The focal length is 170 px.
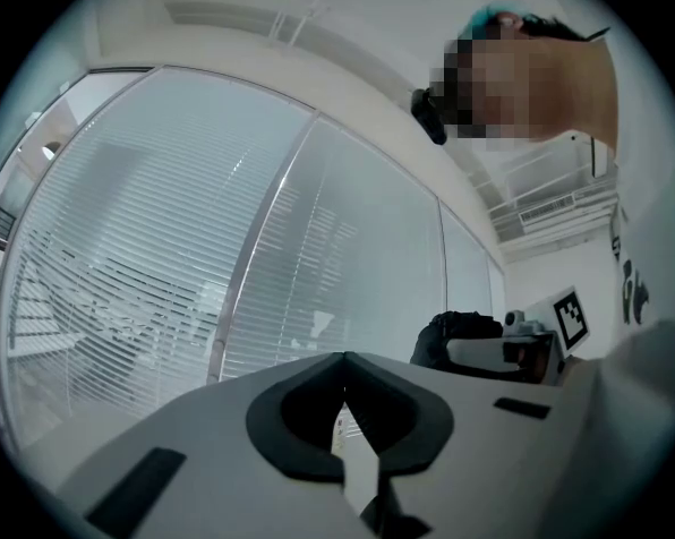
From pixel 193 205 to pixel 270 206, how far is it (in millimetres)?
263

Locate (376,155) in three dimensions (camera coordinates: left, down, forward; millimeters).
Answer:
(-251, -756, 997)

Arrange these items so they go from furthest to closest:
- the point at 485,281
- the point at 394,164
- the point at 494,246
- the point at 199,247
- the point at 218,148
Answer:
the point at 494,246 > the point at 485,281 > the point at 394,164 > the point at 218,148 > the point at 199,247

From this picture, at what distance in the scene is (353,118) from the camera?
100.8 centimetres

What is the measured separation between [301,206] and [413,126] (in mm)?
2017

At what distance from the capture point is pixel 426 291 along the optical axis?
891mm

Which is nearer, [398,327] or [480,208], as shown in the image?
[398,327]

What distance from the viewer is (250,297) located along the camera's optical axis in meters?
0.482

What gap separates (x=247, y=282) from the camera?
0.488m

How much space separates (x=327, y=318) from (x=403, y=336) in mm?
401

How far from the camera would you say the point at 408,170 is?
3.788ft

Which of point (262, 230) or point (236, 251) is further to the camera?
point (262, 230)

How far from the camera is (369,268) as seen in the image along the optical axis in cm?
72.9

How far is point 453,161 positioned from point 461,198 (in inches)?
34.60

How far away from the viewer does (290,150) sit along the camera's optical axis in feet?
2.247

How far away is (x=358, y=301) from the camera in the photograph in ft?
2.166

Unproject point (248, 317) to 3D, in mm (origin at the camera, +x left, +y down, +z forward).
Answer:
(264, 141, 465)
